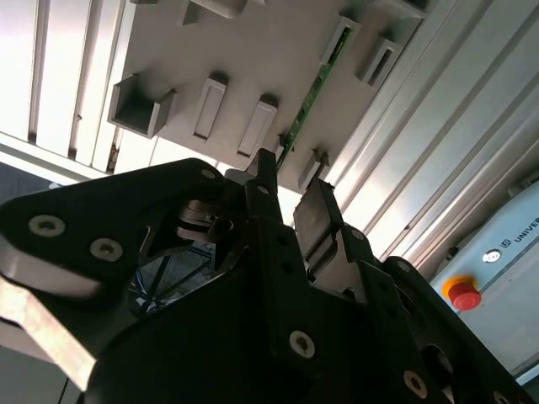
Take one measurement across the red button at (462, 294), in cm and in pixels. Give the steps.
Actual size: about 3.0 cm
Edges: (453, 285), (475, 307)
Size in pixels = sqrt((475 - 453)^2 + (307 - 285)^2) = 31 px
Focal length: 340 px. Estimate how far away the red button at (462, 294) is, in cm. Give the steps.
Depth = focal length * actual size / size in pixels = 340 * 3.0 / 31 = 32.9 cm
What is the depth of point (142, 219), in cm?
8.6
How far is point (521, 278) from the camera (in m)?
0.354
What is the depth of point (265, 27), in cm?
26.3
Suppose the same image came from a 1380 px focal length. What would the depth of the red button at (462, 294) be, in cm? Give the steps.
Depth = focal length * actual size / size in pixels = 1380 * 3.0 / 31 = 133.5 cm
